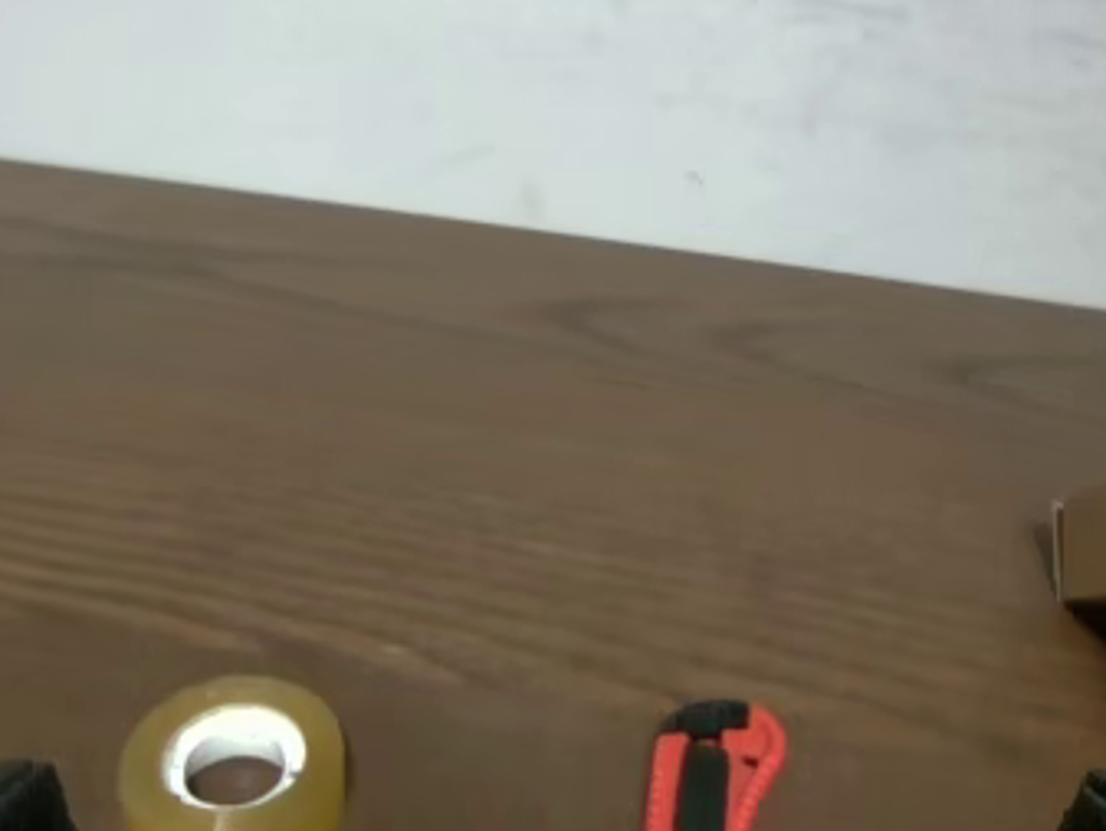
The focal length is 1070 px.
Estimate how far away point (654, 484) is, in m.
0.424
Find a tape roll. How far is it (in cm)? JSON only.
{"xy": [237, 714], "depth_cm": 28.9}
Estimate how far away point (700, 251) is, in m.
0.611
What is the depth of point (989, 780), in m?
0.316
